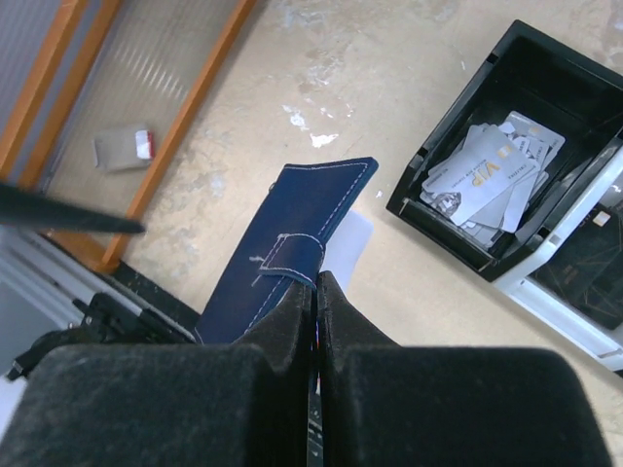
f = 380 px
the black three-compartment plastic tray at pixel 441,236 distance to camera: 35.5 cm
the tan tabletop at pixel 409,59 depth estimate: 39.3 cm
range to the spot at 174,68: 46.4 cm
